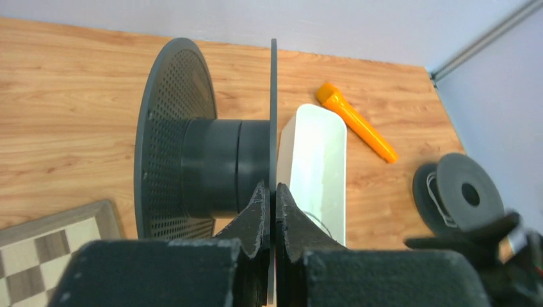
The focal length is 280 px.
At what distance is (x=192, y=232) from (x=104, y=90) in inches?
15.30

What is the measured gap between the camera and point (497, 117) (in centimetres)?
75.6

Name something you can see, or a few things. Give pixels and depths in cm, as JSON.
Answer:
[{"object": "black spool", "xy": [211, 167], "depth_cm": 16.6}]

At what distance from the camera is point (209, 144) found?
170 mm

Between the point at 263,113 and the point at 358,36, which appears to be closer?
the point at 263,113

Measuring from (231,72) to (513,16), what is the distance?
73.5cm

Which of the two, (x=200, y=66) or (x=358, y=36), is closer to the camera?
(x=200, y=66)

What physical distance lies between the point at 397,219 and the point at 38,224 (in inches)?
23.42

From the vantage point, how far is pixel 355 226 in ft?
1.744

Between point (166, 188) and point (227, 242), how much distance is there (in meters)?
0.126

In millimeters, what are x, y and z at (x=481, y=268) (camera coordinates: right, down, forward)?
(222, 122, 296)

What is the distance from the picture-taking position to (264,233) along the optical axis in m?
0.086

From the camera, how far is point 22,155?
373 millimetres

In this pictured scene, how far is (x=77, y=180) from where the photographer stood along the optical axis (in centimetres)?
38.6

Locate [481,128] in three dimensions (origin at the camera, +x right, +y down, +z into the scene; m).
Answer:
(0.592, -0.079, 0.793)

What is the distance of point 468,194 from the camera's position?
0.604 metres

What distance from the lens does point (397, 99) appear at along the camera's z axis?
2.440 ft

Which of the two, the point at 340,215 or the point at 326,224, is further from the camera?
the point at 326,224
